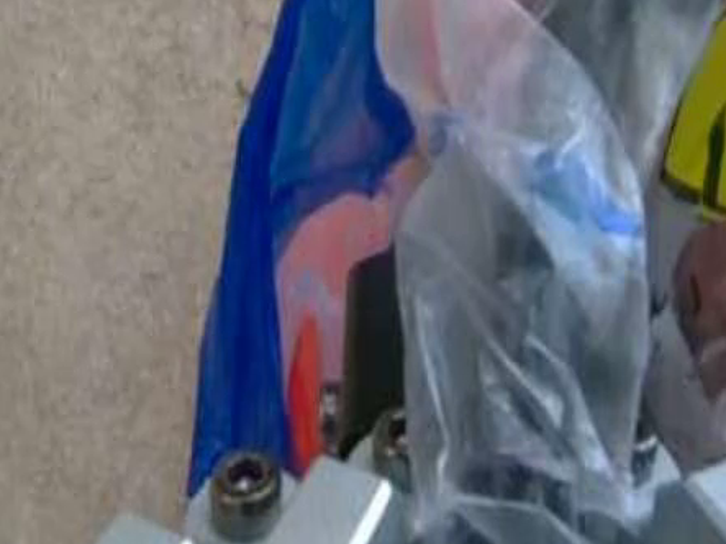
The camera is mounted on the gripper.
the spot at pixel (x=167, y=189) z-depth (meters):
0.380
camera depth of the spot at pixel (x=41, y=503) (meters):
0.340
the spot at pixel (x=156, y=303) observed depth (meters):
0.370
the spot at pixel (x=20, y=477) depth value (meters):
0.338
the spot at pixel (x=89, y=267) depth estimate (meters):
0.362
